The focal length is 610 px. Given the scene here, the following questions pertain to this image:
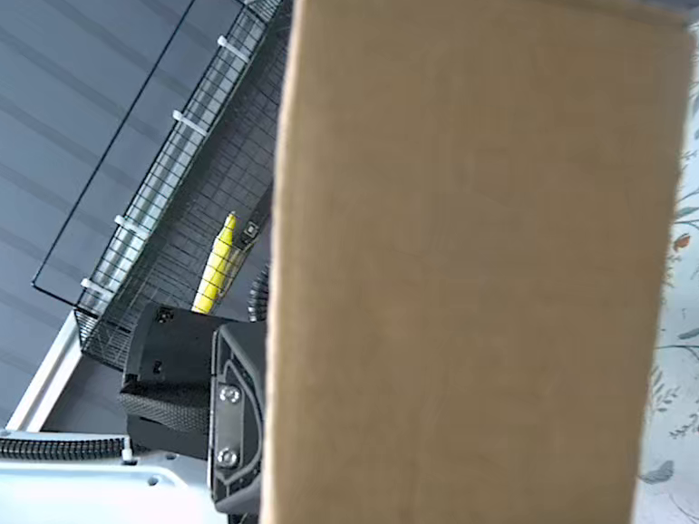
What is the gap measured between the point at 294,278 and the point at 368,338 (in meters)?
0.011

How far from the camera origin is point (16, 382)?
0.708 meters

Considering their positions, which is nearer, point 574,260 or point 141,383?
point 574,260

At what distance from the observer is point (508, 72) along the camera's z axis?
0.074 meters

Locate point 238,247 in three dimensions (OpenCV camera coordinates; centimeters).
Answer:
(-10.4, -0.9, 61.9)

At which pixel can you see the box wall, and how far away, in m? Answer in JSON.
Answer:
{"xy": [463, 382], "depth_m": 0.074}

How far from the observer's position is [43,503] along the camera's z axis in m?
0.346

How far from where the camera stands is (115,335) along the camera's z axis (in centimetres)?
69.1

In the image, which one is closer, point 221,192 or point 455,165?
point 455,165

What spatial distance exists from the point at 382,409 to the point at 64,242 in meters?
0.703

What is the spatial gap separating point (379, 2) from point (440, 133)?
0.59 inches

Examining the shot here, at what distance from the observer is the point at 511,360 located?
0.074 m

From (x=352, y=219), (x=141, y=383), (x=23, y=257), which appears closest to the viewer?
(x=352, y=219)

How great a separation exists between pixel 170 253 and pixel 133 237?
1.58 inches

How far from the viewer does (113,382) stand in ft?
2.312

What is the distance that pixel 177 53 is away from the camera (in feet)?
2.367

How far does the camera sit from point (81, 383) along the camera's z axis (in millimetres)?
698

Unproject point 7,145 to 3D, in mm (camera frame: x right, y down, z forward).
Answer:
(-347, -106, 695)
